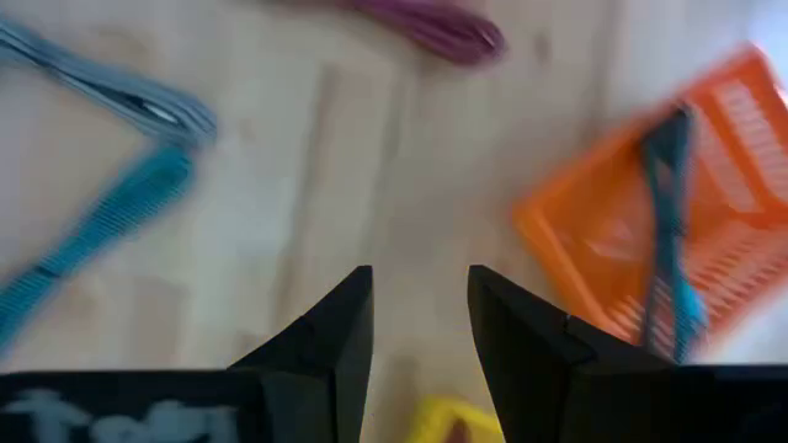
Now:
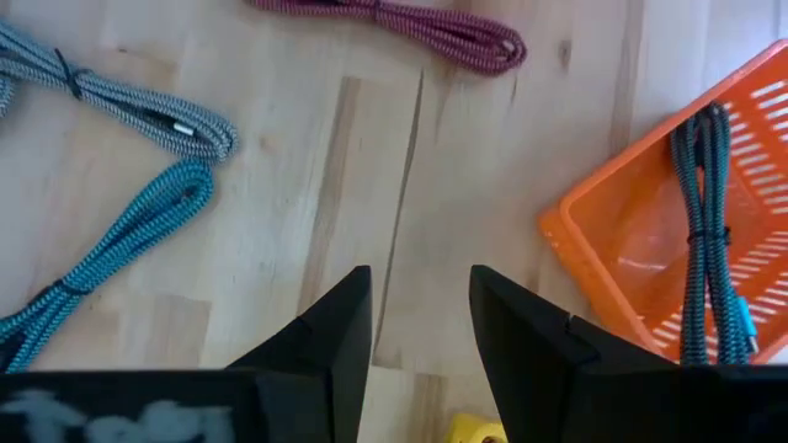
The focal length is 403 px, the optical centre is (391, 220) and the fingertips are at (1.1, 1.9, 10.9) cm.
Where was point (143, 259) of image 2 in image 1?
[121, 243]
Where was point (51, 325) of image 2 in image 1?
[30, 309]
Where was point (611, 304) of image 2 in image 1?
[574, 294]
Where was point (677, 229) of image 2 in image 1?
[641, 224]
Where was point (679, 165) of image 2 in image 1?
[646, 164]
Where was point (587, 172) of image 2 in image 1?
[559, 168]
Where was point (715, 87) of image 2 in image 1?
[686, 89]
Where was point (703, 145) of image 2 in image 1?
[670, 146]
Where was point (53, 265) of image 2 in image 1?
[28, 249]
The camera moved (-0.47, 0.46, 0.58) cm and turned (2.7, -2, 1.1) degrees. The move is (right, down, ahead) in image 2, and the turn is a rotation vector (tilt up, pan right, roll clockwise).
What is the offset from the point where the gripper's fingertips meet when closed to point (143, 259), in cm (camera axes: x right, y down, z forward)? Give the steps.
Same point in image 1: (121, 243)
Lens distortion: small
Corrected for the turn = (121, 243) rotated by (-2.7, 2, -1.1) degrees = (141, 266)
Disparity in y = 266 − 259 = 7 px, too small to triangulate
Depth by eye ≈ 20.7 cm
Right of the camera ≈ -12.9 cm
Down from the camera ≈ 2.0 cm
From the fingertips = (right, down, depth) − fingertips = (-12.9, 2.0, 20.7) − (1.1, 1.9, 10.9) = (-14.0, 0.1, 9.8) cm
Is that point where the fingertips would close? no
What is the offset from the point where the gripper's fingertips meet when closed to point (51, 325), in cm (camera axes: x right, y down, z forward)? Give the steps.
Same point in image 1: (30, 309)
Lens distortion: small
Corrected for the turn = (30, 309) rotated by (-2.7, 2, -1.1) degrees = (52, 333)
Disparity in y = 333 − 325 = 8 px, too small to triangulate
Depth by eye ≈ 19.3 cm
Right of the camera ≈ -16.5 cm
Down from the camera ≈ 5.1 cm
From the fingertips = (right, down, depth) − fingertips = (-16.5, 5.1, 19.3) − (1.1, 1.9, 10.9) = (-17.6, 3.2, 8.4) cm
Is that point where the fingertips would close? no
